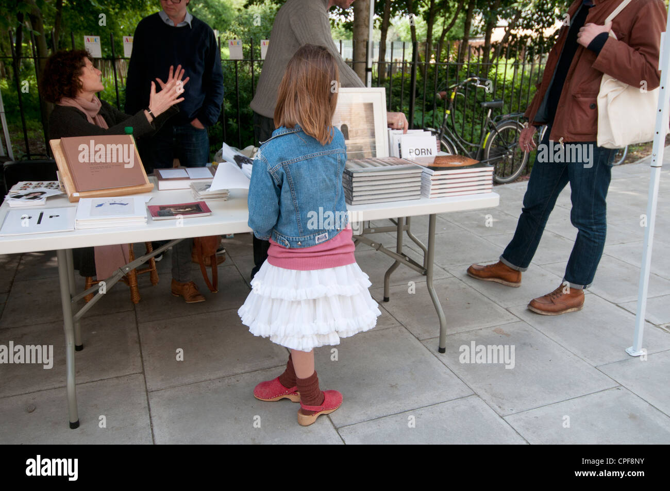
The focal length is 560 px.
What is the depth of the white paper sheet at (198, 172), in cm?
296.7
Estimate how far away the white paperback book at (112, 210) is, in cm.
221.5
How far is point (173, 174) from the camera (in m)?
2.92
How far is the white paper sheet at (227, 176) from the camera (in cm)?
243.2
